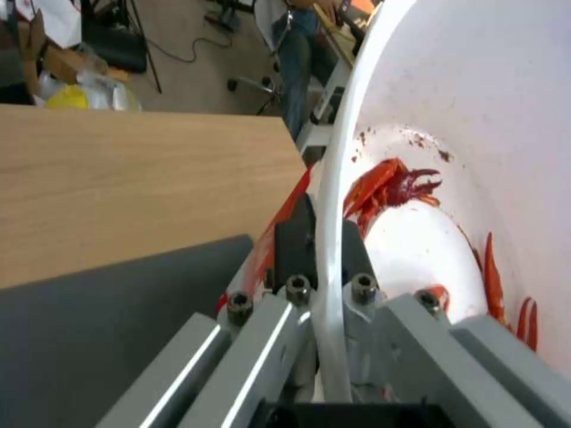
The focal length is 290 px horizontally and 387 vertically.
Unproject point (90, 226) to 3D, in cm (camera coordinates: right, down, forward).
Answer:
(-30.7, 1.2, 45.4)

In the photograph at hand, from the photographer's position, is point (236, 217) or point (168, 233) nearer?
point (168, 233)

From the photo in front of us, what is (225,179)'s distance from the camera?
63.7 centimetres

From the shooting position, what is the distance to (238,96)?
2.25 metres

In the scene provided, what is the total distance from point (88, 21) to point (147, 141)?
5.232 feet

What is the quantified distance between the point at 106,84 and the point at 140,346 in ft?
4.59

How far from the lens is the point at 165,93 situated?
187.9cm

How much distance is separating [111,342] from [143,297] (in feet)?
0.21

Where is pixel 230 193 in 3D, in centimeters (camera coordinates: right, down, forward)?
(-11.6, -3.7, 62.2)

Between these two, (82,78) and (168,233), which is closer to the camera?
(168,233)

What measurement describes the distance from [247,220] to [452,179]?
434 millimetres

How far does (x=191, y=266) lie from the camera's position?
1.639 ft

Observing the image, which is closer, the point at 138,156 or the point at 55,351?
the point at 55,351

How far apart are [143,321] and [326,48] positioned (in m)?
1.70

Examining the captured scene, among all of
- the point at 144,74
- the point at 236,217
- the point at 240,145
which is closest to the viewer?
the point at 236,217

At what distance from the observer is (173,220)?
528 millimetres

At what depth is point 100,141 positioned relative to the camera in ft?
1.76

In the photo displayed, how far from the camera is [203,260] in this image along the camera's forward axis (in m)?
0.52

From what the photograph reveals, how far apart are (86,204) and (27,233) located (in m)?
0.08

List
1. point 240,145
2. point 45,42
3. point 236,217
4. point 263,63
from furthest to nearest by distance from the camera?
point 263,63
point 45,42
point 240,145
point 236,217

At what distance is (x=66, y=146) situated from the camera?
0.50 m

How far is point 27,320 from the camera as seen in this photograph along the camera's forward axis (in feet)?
1.19

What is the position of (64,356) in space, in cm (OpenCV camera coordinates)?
(-27.8, 13.3, 36.2)
